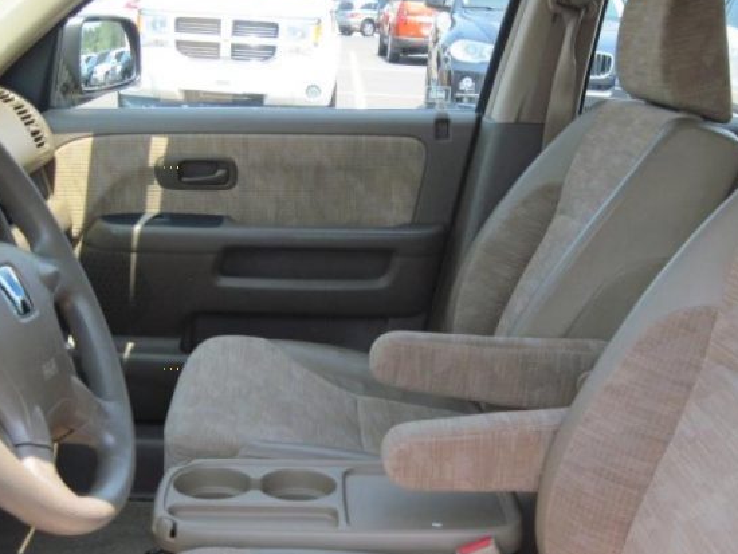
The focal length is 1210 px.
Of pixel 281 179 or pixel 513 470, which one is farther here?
pixel 281 179

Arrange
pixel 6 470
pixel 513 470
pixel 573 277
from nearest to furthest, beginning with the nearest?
pixel 6 470
pixel 513 470
pixel 573 277

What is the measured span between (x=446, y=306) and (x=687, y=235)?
0.86 m

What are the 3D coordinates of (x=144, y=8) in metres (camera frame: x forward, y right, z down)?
(2.82, -0.52, -0.62)

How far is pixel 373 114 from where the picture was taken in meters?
2.99

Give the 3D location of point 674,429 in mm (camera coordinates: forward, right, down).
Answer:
(1501, 385, 193)

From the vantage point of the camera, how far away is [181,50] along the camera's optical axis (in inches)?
118

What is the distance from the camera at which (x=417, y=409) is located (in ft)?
7.72

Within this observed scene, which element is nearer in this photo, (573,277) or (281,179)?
(573,277)

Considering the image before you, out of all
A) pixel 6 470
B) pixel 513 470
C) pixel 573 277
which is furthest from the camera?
pixel 573 277

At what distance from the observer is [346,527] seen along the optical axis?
5.73 feet

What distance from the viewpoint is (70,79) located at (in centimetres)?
286

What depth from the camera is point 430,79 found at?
3.09 meters

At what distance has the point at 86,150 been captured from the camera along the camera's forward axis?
2.86 metres

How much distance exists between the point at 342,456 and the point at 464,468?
0.39m

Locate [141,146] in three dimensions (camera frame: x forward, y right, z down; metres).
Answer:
(2.90, -0.54, -0.31)

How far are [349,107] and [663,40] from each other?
111cm

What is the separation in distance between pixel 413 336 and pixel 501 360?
0.16m

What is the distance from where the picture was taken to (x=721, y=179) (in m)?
2.10

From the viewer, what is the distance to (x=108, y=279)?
2902mm

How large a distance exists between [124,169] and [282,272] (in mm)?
445

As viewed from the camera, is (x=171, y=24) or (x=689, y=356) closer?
(x=689, y=356)

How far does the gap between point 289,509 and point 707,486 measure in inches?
26.6
